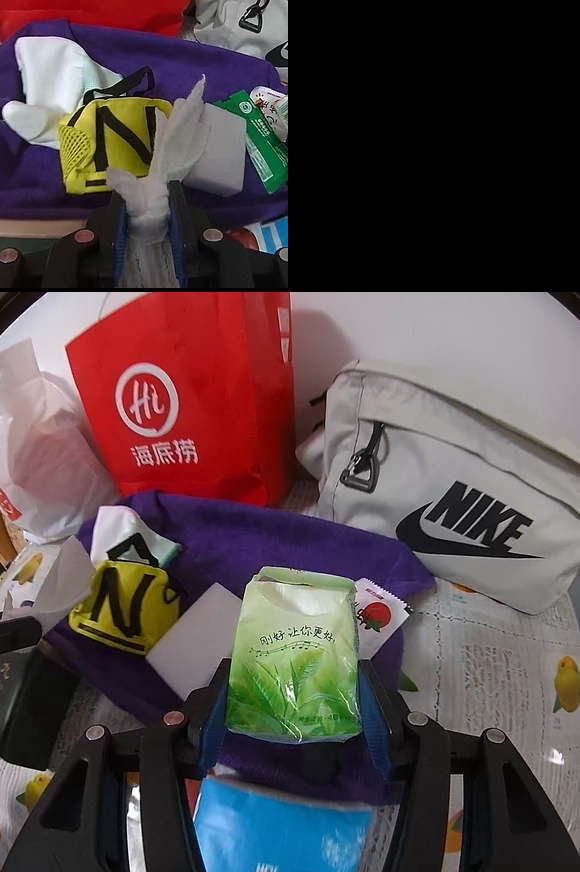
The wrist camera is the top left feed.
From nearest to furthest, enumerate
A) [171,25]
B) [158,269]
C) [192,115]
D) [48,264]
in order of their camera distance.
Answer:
[48,264] → [192,115] → [158,269] → [171,25]

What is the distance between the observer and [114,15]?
24.9cm

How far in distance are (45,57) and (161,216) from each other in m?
0.166

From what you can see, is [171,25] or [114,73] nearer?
[114,73]

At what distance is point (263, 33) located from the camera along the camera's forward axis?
28.3 centimetres

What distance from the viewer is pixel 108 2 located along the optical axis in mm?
233

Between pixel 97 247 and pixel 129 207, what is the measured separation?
31mm

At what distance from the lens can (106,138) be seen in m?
0.194

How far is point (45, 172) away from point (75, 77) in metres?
0.085

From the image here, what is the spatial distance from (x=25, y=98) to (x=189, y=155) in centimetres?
14.9

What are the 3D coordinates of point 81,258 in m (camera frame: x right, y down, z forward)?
(-0.020, 0.038, 0.074)

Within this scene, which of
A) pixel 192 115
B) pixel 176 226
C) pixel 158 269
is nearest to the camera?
pixel 176 226

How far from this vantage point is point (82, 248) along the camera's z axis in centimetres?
7.5

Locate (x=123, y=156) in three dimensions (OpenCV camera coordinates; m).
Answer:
(-0.016, 0.010, 0.195)

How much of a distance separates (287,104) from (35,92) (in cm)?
21.9

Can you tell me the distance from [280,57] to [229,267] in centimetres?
33.8

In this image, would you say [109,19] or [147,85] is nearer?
[147,85]

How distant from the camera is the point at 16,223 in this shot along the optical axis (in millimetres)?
126

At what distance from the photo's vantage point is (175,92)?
279 millimetres

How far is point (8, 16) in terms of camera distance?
0.727ft

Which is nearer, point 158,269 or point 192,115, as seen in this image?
point 192,115

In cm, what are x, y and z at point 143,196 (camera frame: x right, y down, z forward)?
(0.0, 2.4, 11.3)

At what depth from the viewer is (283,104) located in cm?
19.7
